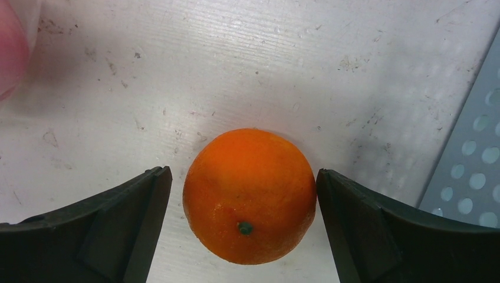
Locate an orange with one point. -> (250, 194)
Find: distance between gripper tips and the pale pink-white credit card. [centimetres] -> This photo doesn't show any pale pink-white credit card.
